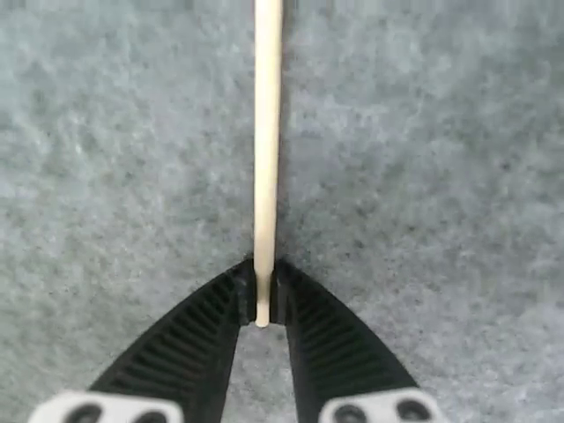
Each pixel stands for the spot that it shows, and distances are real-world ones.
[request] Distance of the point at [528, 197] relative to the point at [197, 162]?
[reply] 8.0 cm
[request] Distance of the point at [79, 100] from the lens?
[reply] 9.5 cm
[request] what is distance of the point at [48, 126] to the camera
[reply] 9.9 cm
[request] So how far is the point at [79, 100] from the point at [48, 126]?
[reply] 1.2 cm
